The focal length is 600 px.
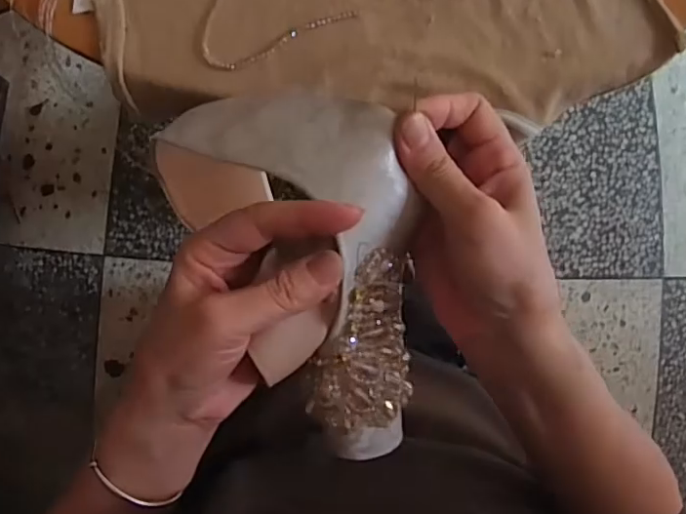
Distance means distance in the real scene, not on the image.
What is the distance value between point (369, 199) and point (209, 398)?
116mm

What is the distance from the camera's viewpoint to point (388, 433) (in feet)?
0.990

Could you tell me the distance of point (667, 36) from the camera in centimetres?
35.9

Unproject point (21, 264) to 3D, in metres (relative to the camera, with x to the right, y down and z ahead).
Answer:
(-0.665, 0.031, 1.123)

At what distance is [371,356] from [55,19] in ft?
1.172

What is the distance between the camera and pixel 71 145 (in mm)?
1145

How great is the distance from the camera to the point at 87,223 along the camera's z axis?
1130mm

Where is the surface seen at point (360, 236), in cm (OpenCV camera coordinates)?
(0.8, -0.9, 26.1)

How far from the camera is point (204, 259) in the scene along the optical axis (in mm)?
268

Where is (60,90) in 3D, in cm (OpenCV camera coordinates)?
(-60.2, -35.1, 114.6)

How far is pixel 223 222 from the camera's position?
259 mm

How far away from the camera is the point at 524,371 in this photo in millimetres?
271

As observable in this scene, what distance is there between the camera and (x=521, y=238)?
0.827 ft

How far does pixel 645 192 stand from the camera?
3.434 feet
